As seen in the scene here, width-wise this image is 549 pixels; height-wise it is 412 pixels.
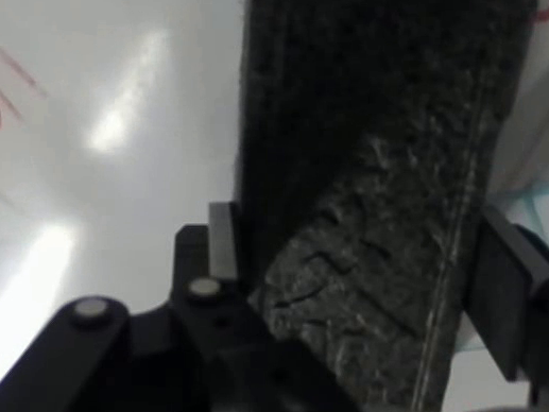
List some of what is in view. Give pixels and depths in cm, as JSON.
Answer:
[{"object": "black block-shaped eraser", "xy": [376, 92], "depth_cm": 13.7}]

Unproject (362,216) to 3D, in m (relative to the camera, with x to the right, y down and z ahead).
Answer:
(0.017, 0.002, 0.149)

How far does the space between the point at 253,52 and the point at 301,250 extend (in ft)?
0.141

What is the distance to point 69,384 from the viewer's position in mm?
100

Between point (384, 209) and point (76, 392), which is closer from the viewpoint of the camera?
point (76, 392)

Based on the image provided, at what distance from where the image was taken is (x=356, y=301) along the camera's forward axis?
0.157m

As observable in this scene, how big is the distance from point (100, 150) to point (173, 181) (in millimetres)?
20

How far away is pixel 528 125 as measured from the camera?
0.561 feet

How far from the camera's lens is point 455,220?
5.91 inches

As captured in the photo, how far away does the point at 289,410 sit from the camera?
0.302ft

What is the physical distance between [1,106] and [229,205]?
0.207 ft

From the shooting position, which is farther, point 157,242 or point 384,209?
point 157,242

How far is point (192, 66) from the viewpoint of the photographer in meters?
0.166

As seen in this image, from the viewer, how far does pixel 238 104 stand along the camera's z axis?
0.515ft

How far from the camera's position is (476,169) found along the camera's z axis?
145 millimetres

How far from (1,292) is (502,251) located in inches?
5.23

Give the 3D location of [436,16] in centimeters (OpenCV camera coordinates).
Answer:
(2.9, -3.4, 13.1)

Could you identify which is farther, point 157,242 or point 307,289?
point 157,242
